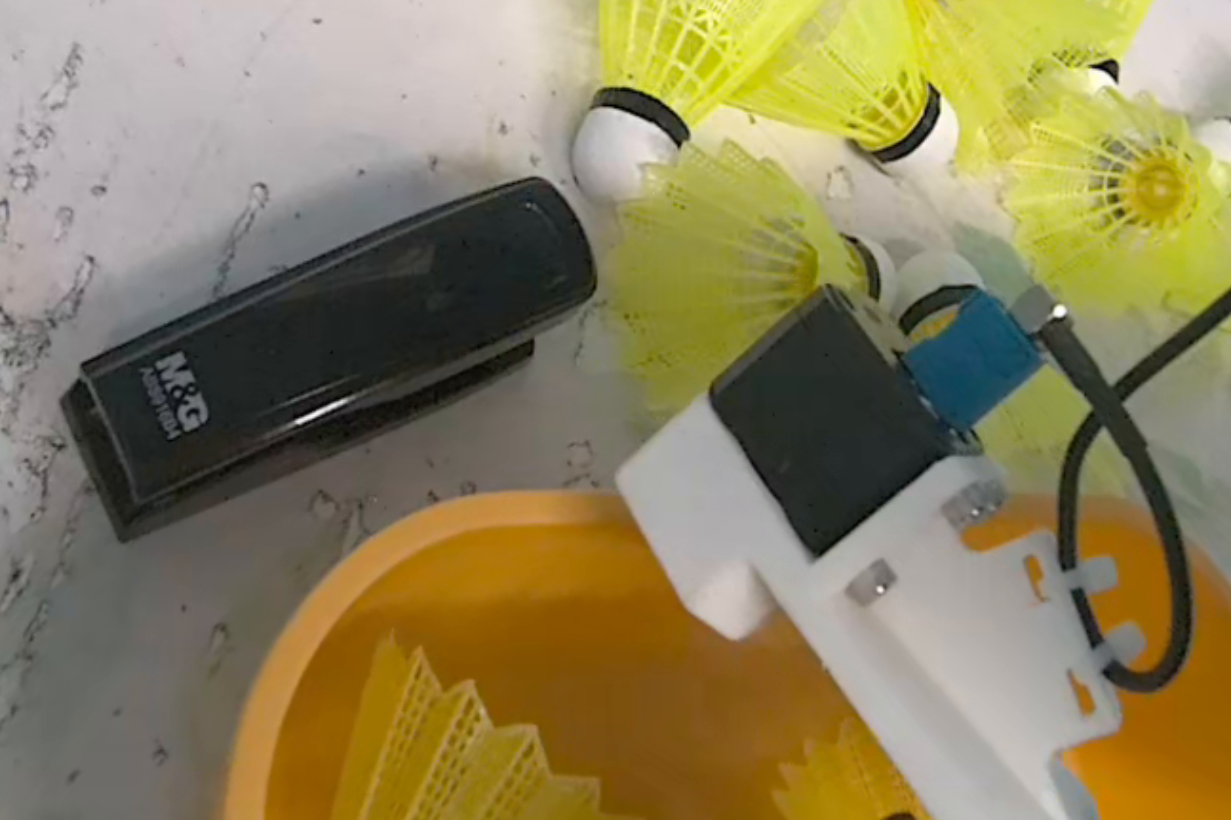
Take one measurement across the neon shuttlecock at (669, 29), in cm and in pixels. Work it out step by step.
Physical span ≈ 4.8 cm
Endpoints: (598, 21), (783, 44)
Span in the image = √((783 − 598)² + (44 − 21)²) = 186 px
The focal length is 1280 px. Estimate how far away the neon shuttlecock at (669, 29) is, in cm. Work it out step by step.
Distance from the camera = focal length × physical span / span in the image = 1280 × 4.8 / 186 = 33.0 cm
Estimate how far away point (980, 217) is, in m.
0.404
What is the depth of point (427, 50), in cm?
31.7
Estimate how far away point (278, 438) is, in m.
0.235
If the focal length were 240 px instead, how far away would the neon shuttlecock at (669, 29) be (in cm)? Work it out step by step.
Distance from the camera = focal length × physical span / span in the image = 240 × 4.8 / 186 = 6.2 cm
